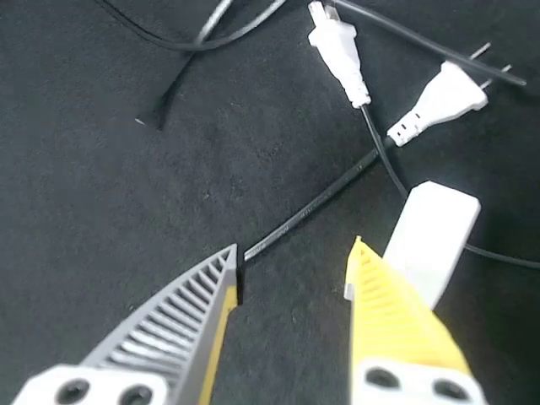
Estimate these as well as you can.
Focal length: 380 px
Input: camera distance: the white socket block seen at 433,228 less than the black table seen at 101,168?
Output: Yes
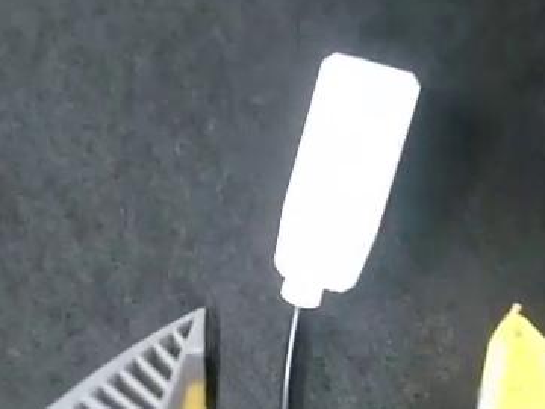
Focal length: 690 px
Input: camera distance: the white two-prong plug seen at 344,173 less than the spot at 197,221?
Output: Yes
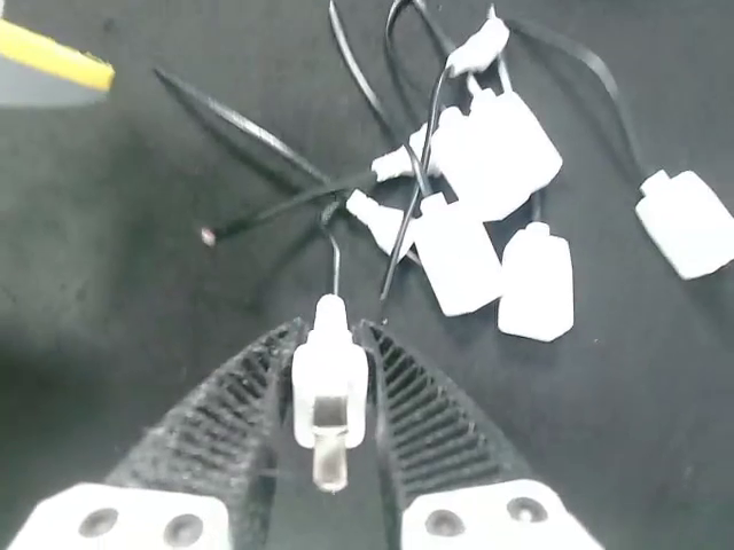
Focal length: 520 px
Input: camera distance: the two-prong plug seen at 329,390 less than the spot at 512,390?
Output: Yes
